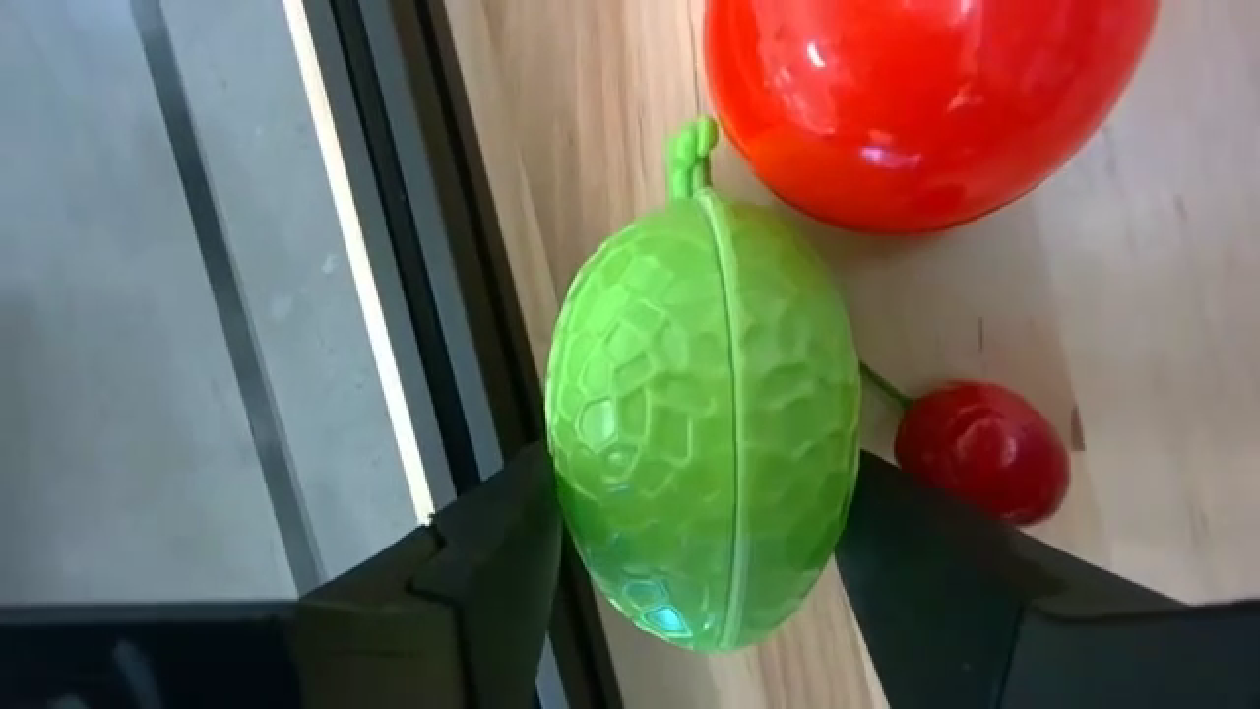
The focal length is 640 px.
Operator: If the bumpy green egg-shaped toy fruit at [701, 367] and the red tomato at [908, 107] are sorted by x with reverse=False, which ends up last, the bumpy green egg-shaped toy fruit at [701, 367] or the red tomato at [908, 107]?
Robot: the red tomato
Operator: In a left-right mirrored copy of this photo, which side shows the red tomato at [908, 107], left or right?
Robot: left
